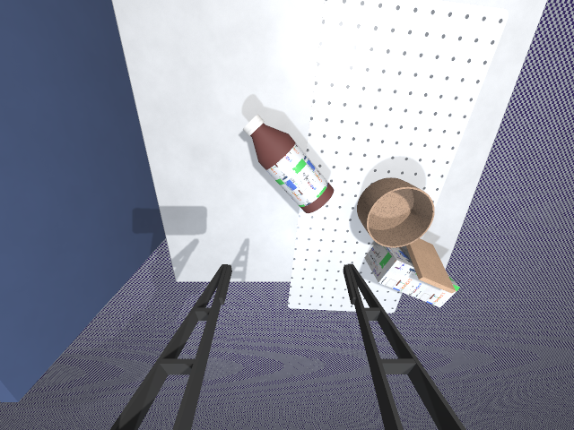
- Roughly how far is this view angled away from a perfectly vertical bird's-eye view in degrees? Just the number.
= 25
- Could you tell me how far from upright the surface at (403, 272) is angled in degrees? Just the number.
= 90
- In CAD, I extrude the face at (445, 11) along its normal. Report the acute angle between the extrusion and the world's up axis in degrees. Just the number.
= 0
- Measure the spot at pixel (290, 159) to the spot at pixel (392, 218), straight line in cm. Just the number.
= 23
